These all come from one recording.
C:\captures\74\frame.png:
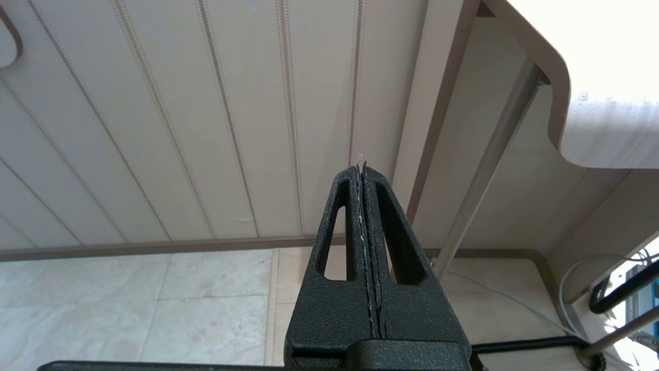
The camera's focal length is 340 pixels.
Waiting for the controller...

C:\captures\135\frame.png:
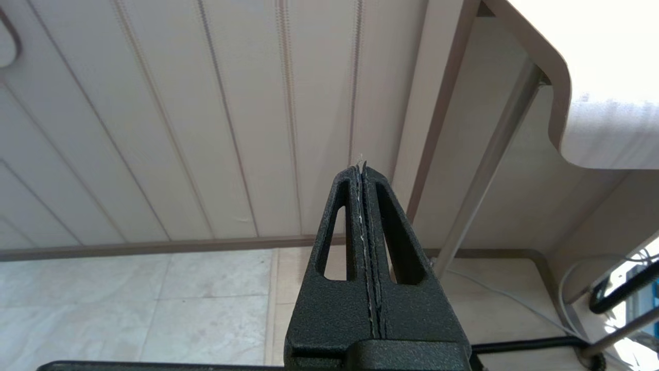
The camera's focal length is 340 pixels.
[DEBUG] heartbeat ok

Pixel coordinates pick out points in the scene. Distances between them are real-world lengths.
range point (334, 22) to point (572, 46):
39 cm
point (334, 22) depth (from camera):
54 cm
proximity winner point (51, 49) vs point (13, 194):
point (51, 49)
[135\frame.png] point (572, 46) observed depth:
24 cm
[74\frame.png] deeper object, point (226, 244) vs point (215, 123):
point (226, 244)
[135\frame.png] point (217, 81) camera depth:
60 cm
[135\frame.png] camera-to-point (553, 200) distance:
82 cm
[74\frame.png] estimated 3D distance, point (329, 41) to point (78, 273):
93 cm
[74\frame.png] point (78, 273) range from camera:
93 cm
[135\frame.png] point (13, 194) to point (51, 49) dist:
44 cm
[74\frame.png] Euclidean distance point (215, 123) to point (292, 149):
17 cm
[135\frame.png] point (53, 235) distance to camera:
89 cm
